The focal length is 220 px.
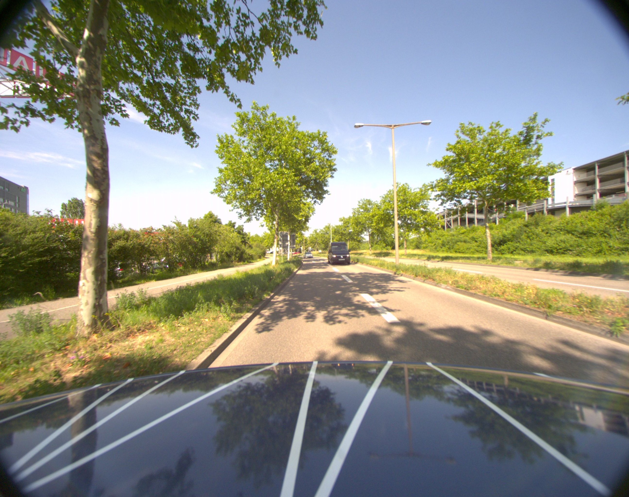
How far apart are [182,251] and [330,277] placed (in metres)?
12.4

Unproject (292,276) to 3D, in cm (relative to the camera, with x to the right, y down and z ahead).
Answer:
(-146, 156, 1356)

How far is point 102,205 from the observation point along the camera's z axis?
3575 millimetres

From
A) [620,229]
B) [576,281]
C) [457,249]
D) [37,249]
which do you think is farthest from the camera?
[457,249]

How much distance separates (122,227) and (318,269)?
13.3 metres

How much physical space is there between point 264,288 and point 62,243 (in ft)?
29.4

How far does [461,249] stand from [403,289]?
38829 mm

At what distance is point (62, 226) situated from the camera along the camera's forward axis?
9.00m

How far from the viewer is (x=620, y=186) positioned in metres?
50.6

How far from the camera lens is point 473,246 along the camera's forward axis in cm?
3928

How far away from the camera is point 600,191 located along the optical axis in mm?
54568

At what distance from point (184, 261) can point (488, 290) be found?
63.4 feet

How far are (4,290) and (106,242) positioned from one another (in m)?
4.25

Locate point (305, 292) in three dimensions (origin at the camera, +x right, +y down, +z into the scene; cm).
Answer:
(-41, 168, 887)

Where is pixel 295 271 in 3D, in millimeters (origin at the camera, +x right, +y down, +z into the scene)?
(-1522, 1532, 16413)

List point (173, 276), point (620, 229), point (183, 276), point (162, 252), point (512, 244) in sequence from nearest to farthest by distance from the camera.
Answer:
point (173, 276) → point (183, 276) → point (162, 252) → point (620, 229) → point (512, 244)

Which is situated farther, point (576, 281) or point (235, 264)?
point (235, 264)

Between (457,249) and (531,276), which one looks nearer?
(531,276)

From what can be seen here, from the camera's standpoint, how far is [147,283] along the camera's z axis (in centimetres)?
1244

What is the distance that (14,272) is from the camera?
7231mm

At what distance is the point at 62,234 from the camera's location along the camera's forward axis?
9482mm

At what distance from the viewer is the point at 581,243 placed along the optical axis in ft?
71.0

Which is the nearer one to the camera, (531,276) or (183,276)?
(531,276)
